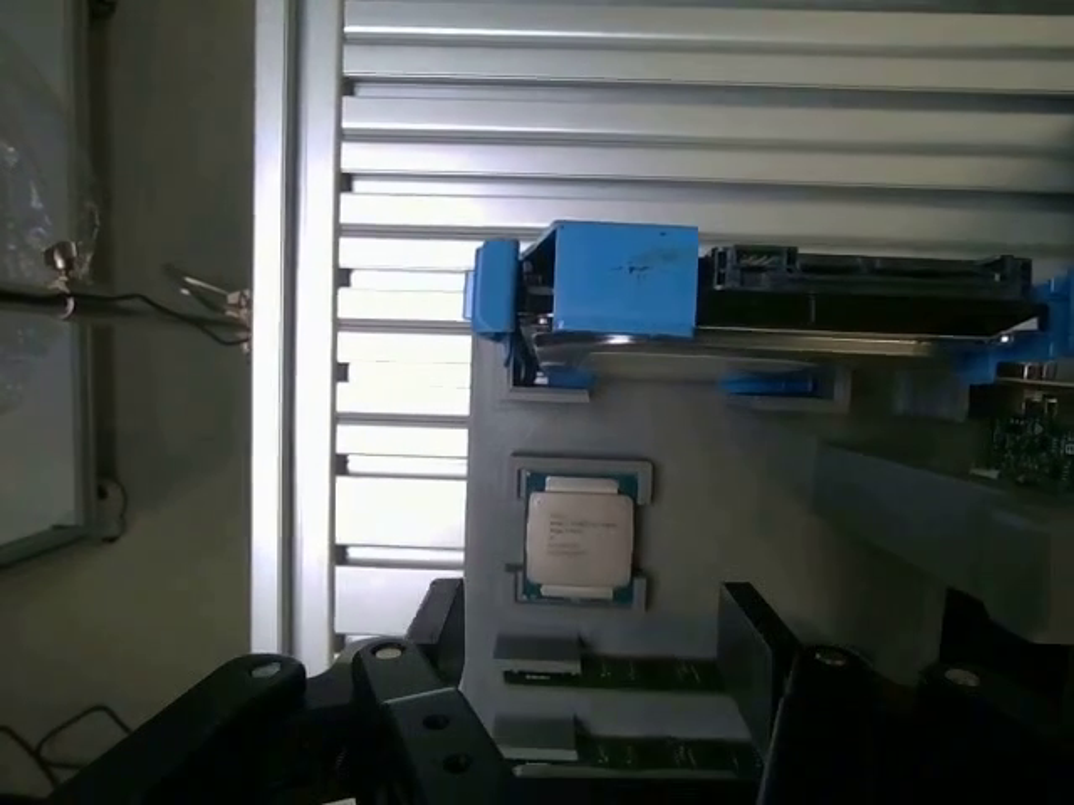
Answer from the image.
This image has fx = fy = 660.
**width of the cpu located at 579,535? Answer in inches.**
The cpu located at 579,535 is approximately 1.7in in width.

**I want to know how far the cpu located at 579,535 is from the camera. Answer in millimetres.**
The cpu located at 579,535 is at a depth of 264mm.

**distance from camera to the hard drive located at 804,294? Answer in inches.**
In this image, the depth of the hard drive located at 804,294 is roughly 4.9in.

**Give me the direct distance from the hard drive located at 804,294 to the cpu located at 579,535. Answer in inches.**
Taking depth into account, the hard drive located at 804,294 and the cpu located at 579,535 are 6.3in apart.

